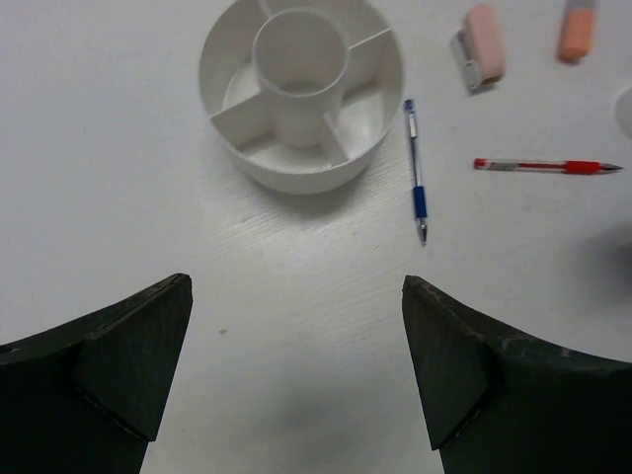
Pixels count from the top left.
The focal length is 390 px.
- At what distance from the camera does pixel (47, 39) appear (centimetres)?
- about 37.6 cm
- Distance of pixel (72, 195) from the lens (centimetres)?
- about 35.9 cm
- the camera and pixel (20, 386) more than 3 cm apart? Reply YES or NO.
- YES
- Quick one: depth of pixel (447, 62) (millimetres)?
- about 373 mm
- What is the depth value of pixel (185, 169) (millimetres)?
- about 361 mm
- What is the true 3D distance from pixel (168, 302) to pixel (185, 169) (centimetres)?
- about 26.0 cm
